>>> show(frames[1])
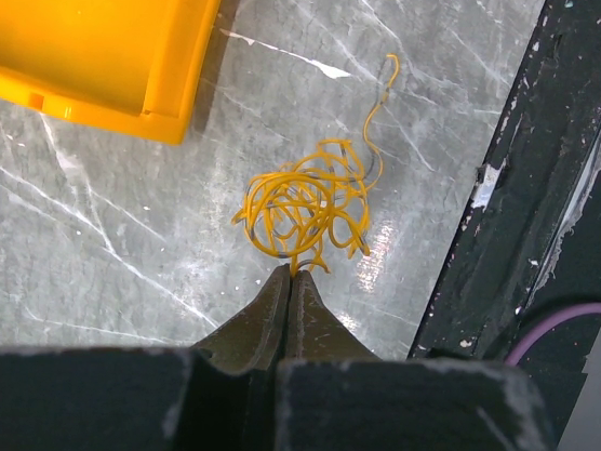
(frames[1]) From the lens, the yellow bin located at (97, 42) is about 272 mm away.
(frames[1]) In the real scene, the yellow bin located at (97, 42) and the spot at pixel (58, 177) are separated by 91 mm, point to point.
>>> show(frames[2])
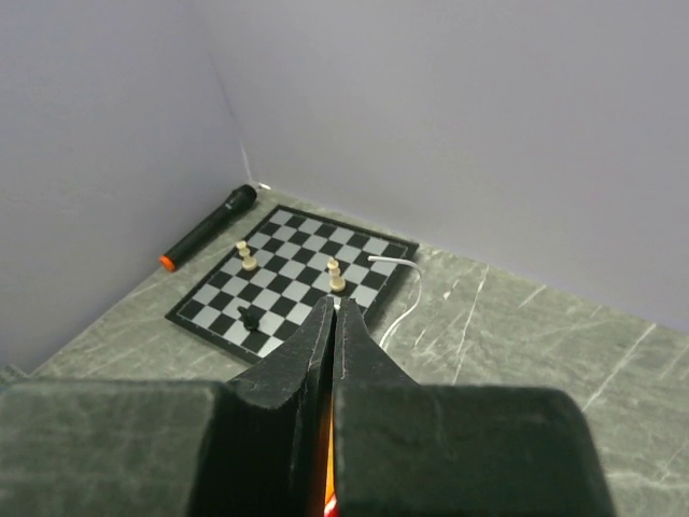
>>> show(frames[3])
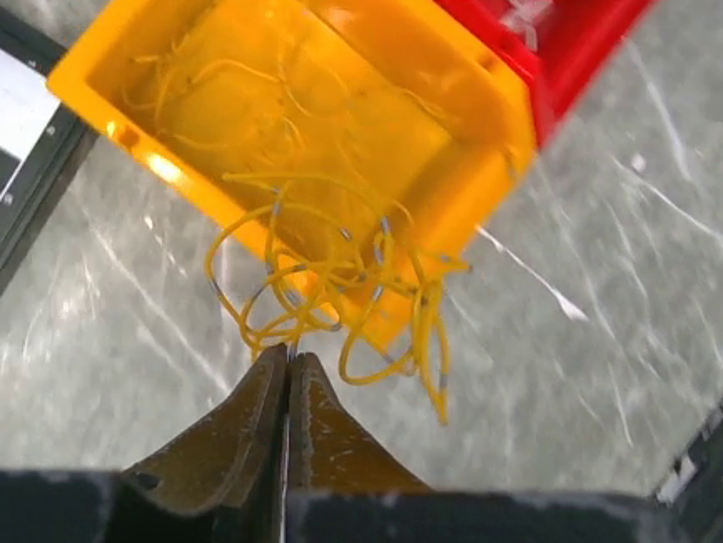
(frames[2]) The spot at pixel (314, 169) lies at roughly 827 mm from the camera.
